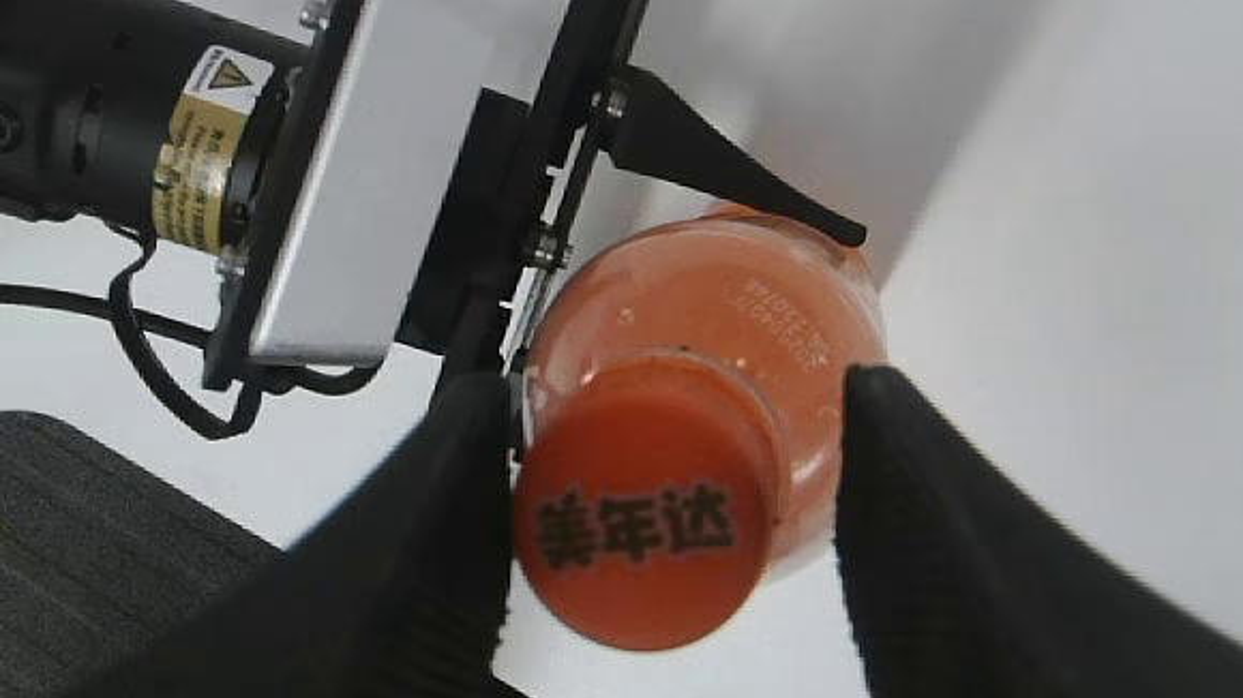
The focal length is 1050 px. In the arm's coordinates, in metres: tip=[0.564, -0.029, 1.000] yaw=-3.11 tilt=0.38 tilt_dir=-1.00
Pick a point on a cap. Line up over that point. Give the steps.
Cap: pixel (646, 532)
Going straight down, the gripper lands at: (680, 452)
Gap right in the image ≈ -0.002 m
Gap up in the image ≈ -0.006 m
Image right, in the arm's axes = (cos(yaw), sin(yaw)) = (cos(-3.11), sin(-3.11)) = (-1.000, -0.032)
Image up, in the arm's axes = (-sin(yaw), cos(yaw)) = (0.032, -1.000)
Move = gap right × image right + gap up × image up = -0.002 × (-1.000, -0.032) + (-0.006) × (0.032, -1.000) = (0.002, 0.006) m
Target = tip + move = (0.564, -0.029) + (0.002, 0.006) = (0.566, -0.023) m
Distance to move = √(0.002² + 0.006²) = 0.006 m
Lined up before the move (within 0.02 m)? 0.006 < 0.02, so yes
